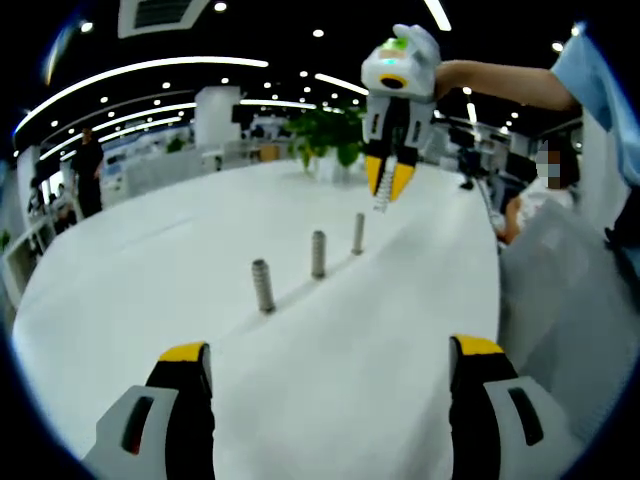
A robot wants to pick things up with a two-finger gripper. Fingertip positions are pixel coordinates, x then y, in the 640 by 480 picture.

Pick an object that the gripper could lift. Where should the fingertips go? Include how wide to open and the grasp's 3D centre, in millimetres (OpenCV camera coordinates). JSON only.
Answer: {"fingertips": [[305, 255], [331, 258]], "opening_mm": 30, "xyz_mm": [-9, 14, 244]}

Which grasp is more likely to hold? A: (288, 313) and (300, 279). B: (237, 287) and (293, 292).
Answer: B

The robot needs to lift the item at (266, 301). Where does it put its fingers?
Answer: [[253, 304], [273, 277]]

